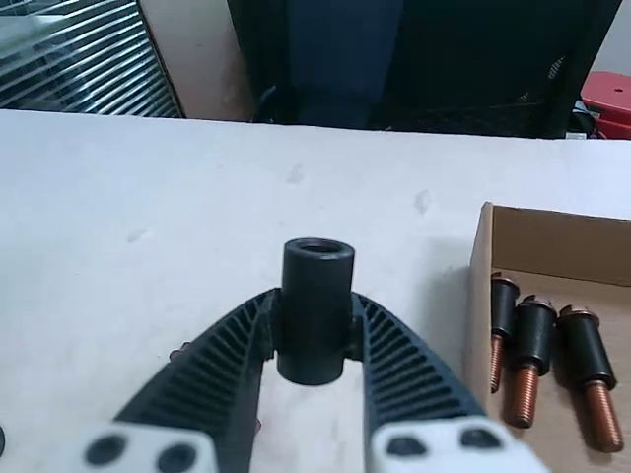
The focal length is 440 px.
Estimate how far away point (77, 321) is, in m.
0.27
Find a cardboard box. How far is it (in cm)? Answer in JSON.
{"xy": [552, 240], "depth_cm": 26.0}
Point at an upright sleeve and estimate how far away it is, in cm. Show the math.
Pixel: (317, 267)
Edges: (282, 310), (350, 313)
Apparent size = √((350 − 282)² + (313 − 310)²) = 68 px
Actual size ≈ 1.9 cm
Depth = focal length × actual size / apparent size = 440 × 1.9 / 68 = 12.3 cm
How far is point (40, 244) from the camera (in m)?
0.33
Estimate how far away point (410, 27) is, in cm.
52.7
